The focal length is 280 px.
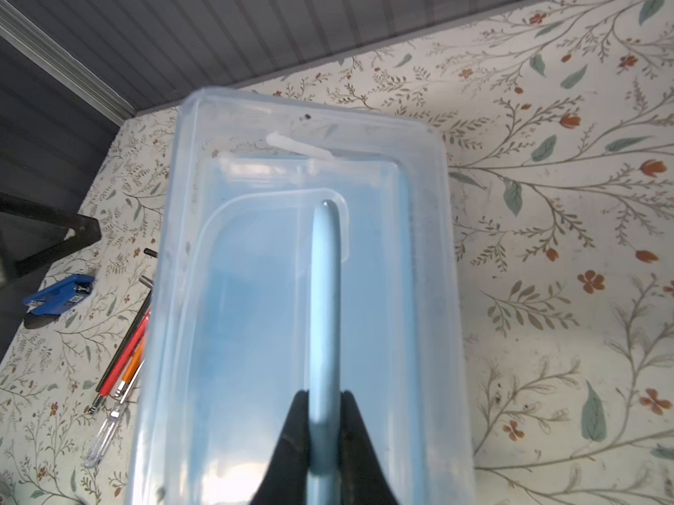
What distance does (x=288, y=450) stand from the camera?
68 mm

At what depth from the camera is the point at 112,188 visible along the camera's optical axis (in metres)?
0.60

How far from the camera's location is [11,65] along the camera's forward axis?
54.9 cm

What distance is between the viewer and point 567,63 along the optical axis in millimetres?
302

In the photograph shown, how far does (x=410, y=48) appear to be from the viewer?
0.40 m

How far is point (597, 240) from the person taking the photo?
0.786 ft

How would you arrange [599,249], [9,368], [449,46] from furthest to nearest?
1. [9,368]
2. [449,46]
3. [599,249]

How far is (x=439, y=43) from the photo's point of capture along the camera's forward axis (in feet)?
1.25

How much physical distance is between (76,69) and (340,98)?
66.7 centimetres

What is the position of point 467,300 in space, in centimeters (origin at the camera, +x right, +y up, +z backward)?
(11.7, -4.0, -26.1)

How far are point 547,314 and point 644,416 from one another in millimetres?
74

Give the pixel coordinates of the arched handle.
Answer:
(324, 284)

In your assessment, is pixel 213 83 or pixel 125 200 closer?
pixel 125 200

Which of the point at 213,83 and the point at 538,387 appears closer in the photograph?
the point at 538,387

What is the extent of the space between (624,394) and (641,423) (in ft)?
0.05

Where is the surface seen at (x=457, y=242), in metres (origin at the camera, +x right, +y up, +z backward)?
(0.117, 0.010, -0.283)

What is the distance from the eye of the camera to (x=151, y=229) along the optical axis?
0.49 metres

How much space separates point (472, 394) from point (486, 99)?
11.39 inches
